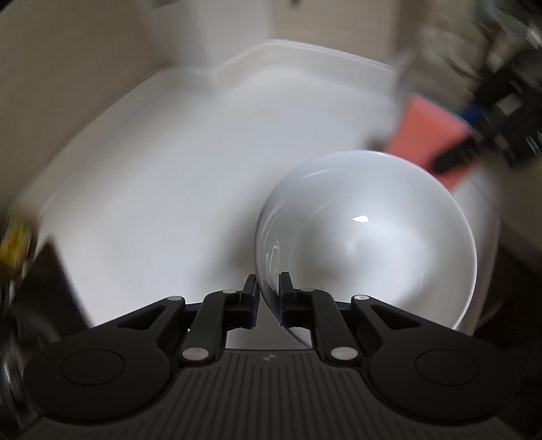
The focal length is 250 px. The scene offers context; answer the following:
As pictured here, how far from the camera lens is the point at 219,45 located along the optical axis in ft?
1.15

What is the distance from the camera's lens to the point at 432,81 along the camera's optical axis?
42.1cm

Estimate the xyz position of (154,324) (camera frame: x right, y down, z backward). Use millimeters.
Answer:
(-38, 33, -70)

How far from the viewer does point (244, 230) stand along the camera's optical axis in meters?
0.28

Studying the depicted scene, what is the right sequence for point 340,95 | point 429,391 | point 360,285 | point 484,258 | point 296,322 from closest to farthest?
1. point 429,391
2. point 296,322
3. point 360,285
4. point 484,258
5. point 340,95

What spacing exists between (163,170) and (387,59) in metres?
0.41

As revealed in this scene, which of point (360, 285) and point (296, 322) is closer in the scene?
point (296, 322)

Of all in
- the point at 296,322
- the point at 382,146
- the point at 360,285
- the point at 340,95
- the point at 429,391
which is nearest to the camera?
the point at 429,391

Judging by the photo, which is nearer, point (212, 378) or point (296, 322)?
point (212, 378)

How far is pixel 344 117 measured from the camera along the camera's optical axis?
14.29 inches

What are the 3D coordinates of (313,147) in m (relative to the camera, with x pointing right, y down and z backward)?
(0.057, -0.101, -0.334)

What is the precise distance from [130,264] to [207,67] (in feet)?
1.13

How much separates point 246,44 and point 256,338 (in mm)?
477

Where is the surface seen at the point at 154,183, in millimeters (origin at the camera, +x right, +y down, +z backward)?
(-166, -52, -328)

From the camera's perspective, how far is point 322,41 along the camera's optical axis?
351mm

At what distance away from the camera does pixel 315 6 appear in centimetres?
29.8

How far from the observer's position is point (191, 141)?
0.36 meters

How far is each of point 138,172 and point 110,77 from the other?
0.22 metres

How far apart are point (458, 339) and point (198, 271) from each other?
0.24 m

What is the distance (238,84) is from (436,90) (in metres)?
0.42

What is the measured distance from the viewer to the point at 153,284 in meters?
0.25

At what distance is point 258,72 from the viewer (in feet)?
1.46
